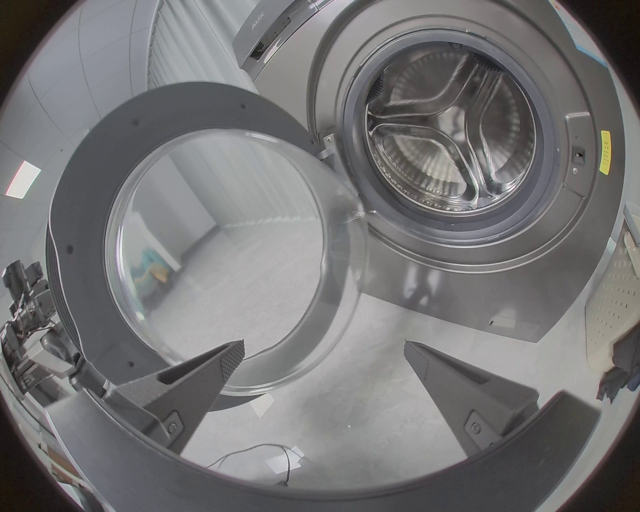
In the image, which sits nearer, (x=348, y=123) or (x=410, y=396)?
(x=348, y=123)

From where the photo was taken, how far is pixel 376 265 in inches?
17.63

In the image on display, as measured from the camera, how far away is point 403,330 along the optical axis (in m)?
0.470

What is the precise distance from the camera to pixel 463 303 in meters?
0.324

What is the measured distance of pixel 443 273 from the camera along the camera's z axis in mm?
312

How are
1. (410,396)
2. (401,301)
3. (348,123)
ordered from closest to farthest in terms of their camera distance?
(348,123) → (410,396) → (401,301)

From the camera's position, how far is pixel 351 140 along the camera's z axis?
251 millimetres

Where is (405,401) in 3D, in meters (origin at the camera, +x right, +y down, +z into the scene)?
(0.211, 0.360, 0.324)

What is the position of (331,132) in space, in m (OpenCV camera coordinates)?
(0.020, -0.215, 0.264)

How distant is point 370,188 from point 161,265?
2.779 m

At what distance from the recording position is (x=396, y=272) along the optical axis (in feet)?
1.353

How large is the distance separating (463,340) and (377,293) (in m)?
0.302

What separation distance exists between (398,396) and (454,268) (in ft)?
1.122

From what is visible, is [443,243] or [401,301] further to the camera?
[401,301]

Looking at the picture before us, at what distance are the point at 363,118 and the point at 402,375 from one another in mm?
576

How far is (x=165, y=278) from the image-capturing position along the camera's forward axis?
182.8 centimetres

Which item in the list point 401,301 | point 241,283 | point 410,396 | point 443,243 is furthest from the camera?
point 241,283

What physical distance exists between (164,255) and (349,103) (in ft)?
9.135

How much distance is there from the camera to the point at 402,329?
475mm

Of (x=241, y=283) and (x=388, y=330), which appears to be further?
(x=241, y=283)

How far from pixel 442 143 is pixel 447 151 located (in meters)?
0.027

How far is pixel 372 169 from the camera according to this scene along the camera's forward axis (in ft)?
0.981

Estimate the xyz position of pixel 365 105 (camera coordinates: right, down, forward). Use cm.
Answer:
(6.9, -23.1, 21.0)
